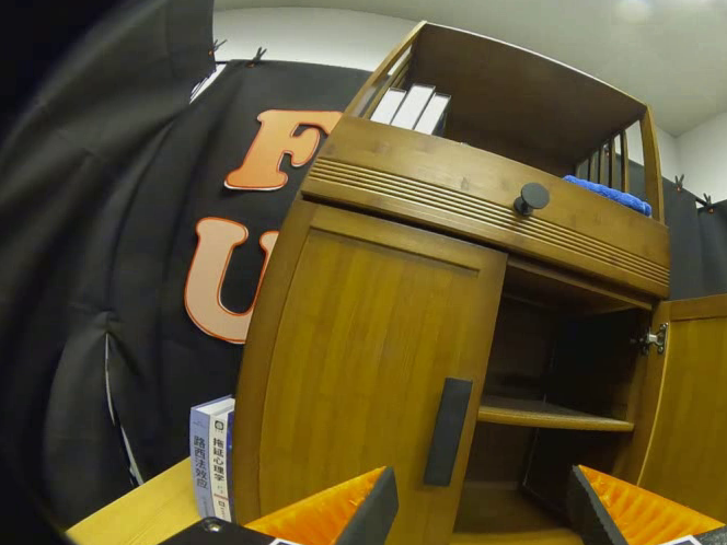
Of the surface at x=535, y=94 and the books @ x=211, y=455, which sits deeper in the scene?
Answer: the surface at x=535, y=94
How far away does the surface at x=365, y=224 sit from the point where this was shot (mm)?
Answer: around 428 mm
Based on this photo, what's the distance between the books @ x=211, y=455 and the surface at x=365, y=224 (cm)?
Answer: around 47.1 cm
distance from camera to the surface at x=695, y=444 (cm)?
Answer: around 22.8 cm
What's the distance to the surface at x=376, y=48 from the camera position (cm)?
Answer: around 169.8 cm
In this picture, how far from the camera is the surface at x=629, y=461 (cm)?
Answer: around 33.6 cm
